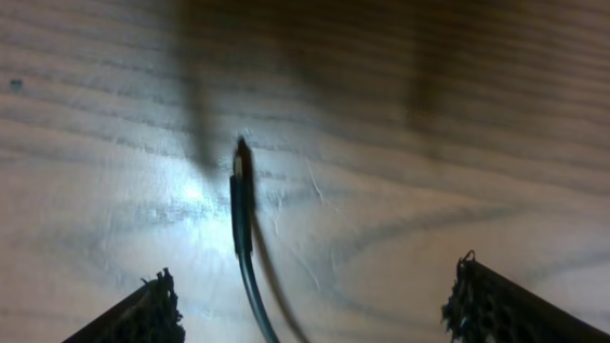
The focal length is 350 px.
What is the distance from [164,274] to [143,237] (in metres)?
0.019

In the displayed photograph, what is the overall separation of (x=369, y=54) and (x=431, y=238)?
8.3cm

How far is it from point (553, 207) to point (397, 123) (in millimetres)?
83

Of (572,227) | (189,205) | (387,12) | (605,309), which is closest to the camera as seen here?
(387,12)

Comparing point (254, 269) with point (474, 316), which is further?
point (254, 269)

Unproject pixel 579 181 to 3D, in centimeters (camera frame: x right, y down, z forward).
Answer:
(11.5, 0.4, 14.6)

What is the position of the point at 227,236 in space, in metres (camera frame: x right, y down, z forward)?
(-0.031, 0.026, 0.140)

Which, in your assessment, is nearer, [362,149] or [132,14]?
[132,14]

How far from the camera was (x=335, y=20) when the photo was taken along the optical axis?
111 mm

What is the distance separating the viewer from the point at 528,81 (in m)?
0.126

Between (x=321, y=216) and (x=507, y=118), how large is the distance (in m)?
0.079

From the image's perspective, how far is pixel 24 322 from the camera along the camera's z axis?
14.8cm

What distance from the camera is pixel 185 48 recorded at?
0.361 feet

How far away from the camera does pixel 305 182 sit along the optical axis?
13.4 cm

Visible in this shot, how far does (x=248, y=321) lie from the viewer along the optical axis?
0.161 meters

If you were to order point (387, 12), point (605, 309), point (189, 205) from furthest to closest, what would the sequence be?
1. point (605, 309)
2. point (189, 205)
3. point (387, 12)

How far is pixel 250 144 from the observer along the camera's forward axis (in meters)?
0.125

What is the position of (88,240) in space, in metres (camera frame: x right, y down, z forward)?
(-0.084, 0.027, 0.135)

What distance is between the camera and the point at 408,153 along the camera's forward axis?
13.3cm

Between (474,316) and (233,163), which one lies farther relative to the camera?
(233,163)

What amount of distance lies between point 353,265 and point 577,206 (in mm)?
101

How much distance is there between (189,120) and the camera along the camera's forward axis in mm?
120

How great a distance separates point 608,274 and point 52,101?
24.9 cm
